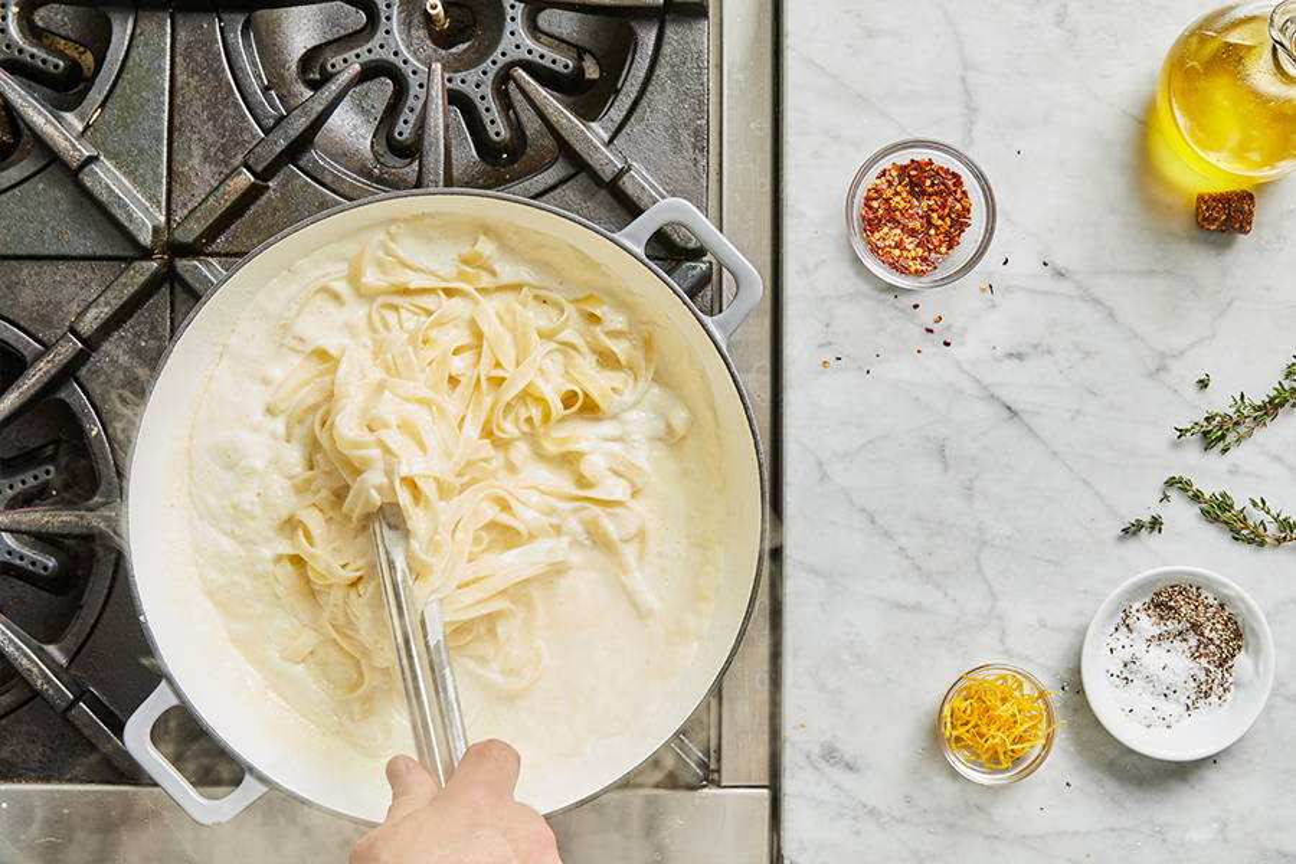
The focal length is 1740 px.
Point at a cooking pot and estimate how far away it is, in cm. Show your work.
Pixel: (202, 622)
Opposite edges: (128, 722), (759, 298)
Size in pixels = √((759 - 128)² + (722 - 298)²) = 760 px
Actual size ≈ 36.5 cm
Distance from the camera = focal length × actual size / size in pixels = 1740 × 36.5 / 760 = 83.6 cm
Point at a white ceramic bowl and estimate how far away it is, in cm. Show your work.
Pixel: (1203, 723)
Opposite edges: (1080, 673), (1272, 670)
Size in pixels = √((1272 - 1080)² + (673 - 670)²) = 192 px
Actual size ≈ 9.5 cm
Distance from the camera = focal length × actual size / size in pixels = 1740 × 9.5 / 192 = 86.1 cm
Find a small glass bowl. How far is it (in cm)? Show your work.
Pixel: (969, 236)
Opposite edges: (863, 164), (982, 255)
Size in pixels = √((982 - 863)² + (255 - 164)²) = 150 px
Actual size ≈ 7.5 cm
Distance from the camera = focal length × actual size / size in pixels = 1740 × 7.5 / 150 = 87.0 cm
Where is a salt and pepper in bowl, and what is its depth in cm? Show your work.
Pixel: (1178, 663)
Opposite edges: (1119, 740), (1236, 585)
Size in pixels = √((1236 - 1119)² + (740 - 585)²) = 194 px
Actual size ≈ 9.7 cm
Distance from the camera = focal length × actual size / size in pixels = 1740 × 9.7 / 194 = 87.0 cm
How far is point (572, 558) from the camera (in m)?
0.85
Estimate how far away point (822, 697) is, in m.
0.87
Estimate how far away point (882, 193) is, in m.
0.86
